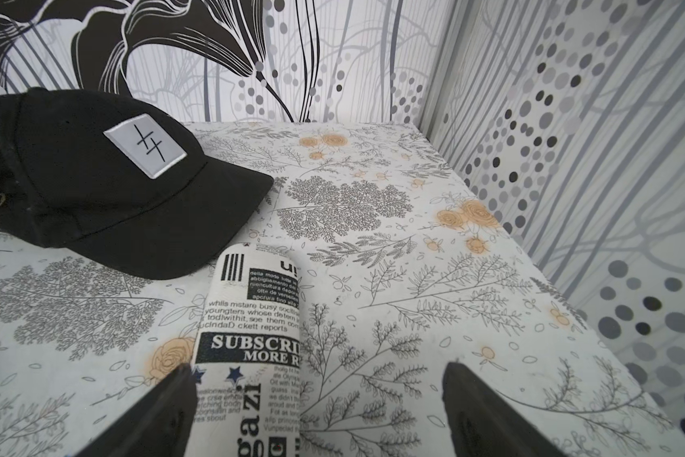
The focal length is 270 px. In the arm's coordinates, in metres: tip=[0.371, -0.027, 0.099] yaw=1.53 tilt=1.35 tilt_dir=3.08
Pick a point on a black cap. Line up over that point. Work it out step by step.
Black cap: at (105, 190)
Where the gripper would land: (312, 450)
Error right in the picture ≈ -0.169 m
Error up in the picture ≈ 0.137 m
Picture right, in the arm's axes = (cos(yaw), sin(yaw)) = (cos(1.53), sin(1.53)) = (0.041, 0.999)
Picture up, in the arm's axes = (-sin(yaw), cos(yaw)) = (-0.999, 0.041)
Move = error right × picture right + error up × picture up = -0.169 × (0.041, 0.999) + 0.137 × (-0.999, 0.041) = (-0.144, -0.163) m
Target = tip + move = (0.371, -0.027) + (-0.144, -0.163) = (0.227, -0.190) m
Distance to move = √((-0.144)² + (-0.163)²) = 0.217 m
Lined up before moving (within 0.02 m)? 0.217 ≥ 0.02, so no
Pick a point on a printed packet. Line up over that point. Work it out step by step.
Printed packet: at (250, 317)
Where the gripper would land: (312, 450)
Error right in the picture ≈ -0.040 m
Error up in the picture ≈ 0.050 m
Picture right, in the arm's axes = (cos(yaw), sin(yaw)) = (cos(1.53), sin(1.53)) = (0.041, 0.999)
Picture up, in the arm's axes = (-sin(yaw), cos(yaw)) = (-0.999, 0.041)
Move = error right × picture right + error up × picture up = -0.040 × (0.041, 0.999) + 0.050 × (-0.999, 0.041) = (-0.052, -0.038) m
Target = tip + move = (0.371, -0.027) + (-0.052, -0.038) = (0.319, -0.065) m
Distance to move = √((-0.052)² + (-0.038)²) = 0.064 m
Lined up before moving (within 0.02 m)? 0.064 ≥ 0.02, so no
